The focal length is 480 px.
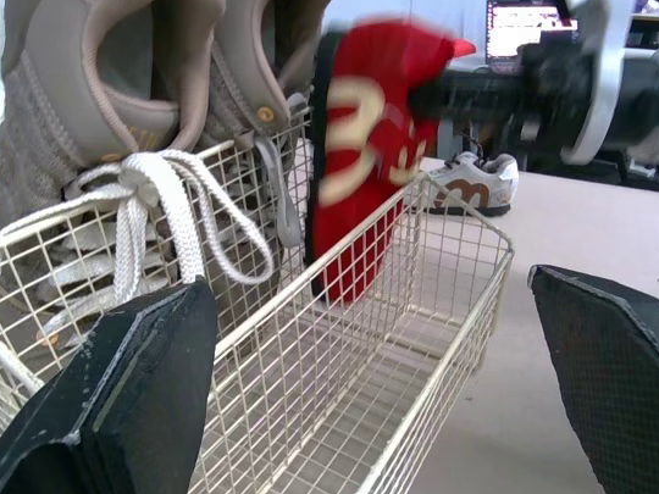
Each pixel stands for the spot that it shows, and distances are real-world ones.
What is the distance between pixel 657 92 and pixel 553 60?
0.166ft

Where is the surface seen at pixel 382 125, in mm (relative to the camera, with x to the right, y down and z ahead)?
(28, -63, 252)

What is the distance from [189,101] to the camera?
22.3 centimetres

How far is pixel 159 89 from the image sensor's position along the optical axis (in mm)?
232

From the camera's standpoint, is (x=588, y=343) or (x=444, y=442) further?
(x=444, y=442)

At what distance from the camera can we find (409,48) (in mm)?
232

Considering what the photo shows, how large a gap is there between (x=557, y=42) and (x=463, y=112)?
0.178 ft

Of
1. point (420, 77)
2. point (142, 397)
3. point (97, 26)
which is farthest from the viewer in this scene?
point (420, 77)

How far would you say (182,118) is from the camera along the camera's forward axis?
22.1 centimetres

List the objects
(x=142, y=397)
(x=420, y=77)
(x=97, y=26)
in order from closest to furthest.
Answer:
(x=142, y=397) → (x=97, y=26) → (x=420, y=77)

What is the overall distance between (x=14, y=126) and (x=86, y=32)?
51 mm

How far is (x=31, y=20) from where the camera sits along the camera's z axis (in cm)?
17.3

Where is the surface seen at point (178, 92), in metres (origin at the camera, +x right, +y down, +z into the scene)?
(-0.070, -0.073, 0.226)

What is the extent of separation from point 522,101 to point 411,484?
0.220 metres

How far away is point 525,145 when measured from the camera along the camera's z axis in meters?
0.250

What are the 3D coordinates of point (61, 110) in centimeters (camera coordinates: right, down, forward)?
(-9.8, -5.0, 17.5)

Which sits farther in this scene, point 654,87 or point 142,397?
point 654,87

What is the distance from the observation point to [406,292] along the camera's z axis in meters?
0.399

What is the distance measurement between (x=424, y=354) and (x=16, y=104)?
0.301 metres

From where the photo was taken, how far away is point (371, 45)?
236 mm

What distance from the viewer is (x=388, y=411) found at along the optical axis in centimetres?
31.8

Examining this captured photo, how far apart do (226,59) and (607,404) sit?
0.222 metres

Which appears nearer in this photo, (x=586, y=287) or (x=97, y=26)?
(x=586, y=287)
